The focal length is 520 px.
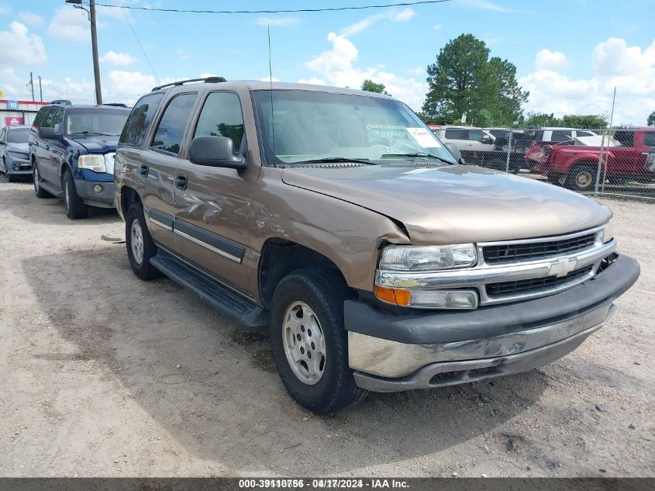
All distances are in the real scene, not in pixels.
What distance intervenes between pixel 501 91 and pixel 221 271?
77.8 metres

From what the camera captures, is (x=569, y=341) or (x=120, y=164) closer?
(x=569, y=341)

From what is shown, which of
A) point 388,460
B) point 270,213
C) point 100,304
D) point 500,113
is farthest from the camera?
point 500,113

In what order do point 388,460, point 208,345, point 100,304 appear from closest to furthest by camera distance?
point 388,460, point 208,345, point 100,304

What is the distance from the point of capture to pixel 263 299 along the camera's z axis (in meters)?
3.49

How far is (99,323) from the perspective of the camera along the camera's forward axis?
4.52 metres

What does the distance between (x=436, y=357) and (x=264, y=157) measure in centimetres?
175

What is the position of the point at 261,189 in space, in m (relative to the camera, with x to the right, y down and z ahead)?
(-0.42, -0.36, 3.30)

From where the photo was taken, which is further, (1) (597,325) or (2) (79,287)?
(2) (79,287)

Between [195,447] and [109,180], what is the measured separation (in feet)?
22.4

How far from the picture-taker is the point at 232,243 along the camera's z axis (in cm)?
364

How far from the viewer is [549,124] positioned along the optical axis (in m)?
71.1

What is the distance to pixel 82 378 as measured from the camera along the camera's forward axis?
3.53 m

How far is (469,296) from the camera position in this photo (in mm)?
2469

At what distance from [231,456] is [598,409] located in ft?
7.33

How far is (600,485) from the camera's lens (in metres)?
2.52

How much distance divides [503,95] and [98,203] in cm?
7424

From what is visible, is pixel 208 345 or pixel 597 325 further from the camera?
pixel 208 345

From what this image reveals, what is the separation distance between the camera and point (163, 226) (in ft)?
15.7

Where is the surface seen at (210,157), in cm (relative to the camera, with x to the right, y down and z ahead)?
(-75, -56, 329)

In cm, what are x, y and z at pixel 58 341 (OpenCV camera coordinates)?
(-215, 77, 414)

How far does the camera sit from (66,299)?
5.13 meters

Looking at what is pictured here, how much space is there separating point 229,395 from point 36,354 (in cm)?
168
